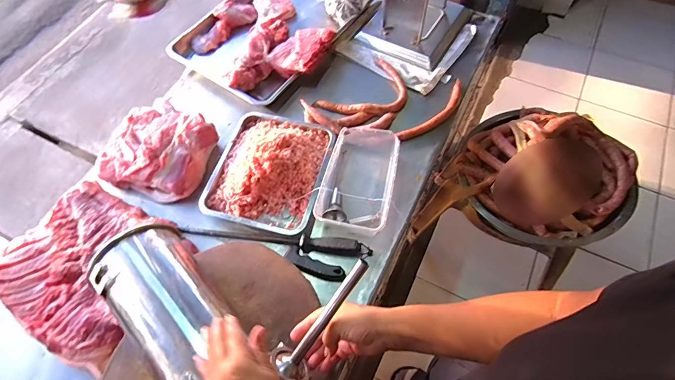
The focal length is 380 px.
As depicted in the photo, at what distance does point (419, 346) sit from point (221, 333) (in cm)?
25.6

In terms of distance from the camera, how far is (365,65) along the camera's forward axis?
1.068m

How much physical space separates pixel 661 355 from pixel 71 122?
2.317 metres

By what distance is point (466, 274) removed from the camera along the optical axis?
136.4cm

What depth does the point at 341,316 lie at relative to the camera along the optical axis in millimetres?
497

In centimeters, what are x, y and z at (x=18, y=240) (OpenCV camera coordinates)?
(-68.6, 10.8, 80.9)

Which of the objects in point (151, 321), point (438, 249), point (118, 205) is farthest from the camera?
point (438, 249)

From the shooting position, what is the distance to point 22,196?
5.906ft

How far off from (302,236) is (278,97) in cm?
43.6

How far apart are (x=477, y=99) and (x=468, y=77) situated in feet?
2.796

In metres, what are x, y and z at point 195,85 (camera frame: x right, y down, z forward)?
(-0.401, -0.293, 1.062)

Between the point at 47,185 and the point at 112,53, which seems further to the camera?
the point at 112,53

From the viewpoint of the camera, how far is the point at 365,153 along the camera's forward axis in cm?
92.5

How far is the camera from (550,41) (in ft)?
6.224

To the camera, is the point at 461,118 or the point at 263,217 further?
the point at 461,118

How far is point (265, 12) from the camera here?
1158 mm

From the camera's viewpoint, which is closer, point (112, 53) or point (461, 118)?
point (461, 118)

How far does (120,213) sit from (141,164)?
0.122 meters

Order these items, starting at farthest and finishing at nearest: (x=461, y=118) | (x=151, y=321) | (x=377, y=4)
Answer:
(x=461, y=118) → (x=377, y=4) → (x=151, y=321)

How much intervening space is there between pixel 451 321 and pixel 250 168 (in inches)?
21.22

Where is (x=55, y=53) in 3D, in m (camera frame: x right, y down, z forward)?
(-1.611, -0.778, 2.151)

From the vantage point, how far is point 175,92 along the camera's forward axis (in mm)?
1031

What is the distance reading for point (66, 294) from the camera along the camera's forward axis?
0.746 m
